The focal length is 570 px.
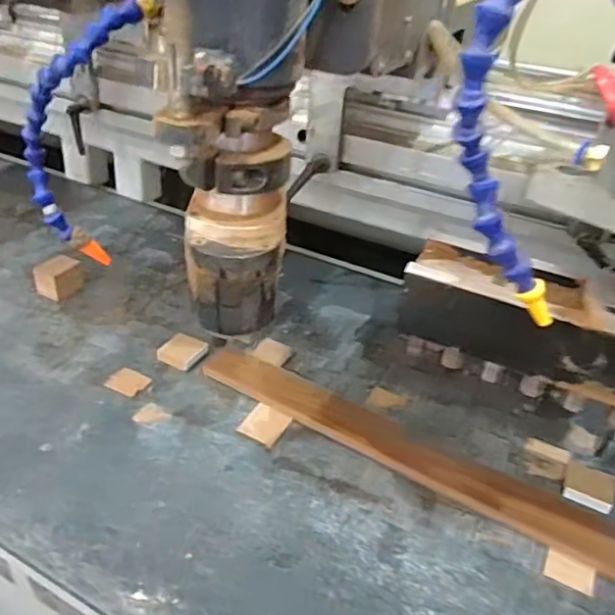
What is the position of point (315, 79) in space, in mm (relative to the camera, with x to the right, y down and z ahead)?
(9, -266, 672)

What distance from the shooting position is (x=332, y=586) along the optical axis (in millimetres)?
429

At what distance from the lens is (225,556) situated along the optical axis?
0.440 m

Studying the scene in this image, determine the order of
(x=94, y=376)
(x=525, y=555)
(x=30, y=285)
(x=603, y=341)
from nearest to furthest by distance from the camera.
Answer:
(x=603, y=341)
(x=525, y=555)
(x=94, y=376)
(x=30, y=285)

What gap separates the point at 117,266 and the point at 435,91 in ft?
1.519

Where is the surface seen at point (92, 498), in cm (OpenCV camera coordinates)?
(-18.1, 16.1, 47.4)

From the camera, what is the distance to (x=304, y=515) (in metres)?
0.477

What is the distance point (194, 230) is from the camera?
1.414ft

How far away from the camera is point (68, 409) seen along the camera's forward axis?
0.554 metres

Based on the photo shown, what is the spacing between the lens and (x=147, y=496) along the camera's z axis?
1.564 feet

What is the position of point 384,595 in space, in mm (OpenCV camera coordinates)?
(58, 216, 426)

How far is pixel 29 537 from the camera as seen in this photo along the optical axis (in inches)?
17.33

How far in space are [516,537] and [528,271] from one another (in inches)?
10.82

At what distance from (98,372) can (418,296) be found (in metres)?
0.362

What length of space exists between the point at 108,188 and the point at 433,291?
2.442ft

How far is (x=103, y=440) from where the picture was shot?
20.69 inches

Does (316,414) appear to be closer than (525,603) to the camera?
No

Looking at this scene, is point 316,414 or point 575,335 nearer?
point 575,335

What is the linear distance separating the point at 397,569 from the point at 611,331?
239mm

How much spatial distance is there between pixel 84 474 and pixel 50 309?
26.8 centimetres

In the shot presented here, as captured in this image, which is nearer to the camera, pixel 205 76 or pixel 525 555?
pixel 205 76

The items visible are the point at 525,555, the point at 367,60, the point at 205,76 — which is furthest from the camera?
the point at 525,555

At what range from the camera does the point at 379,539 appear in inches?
18.26
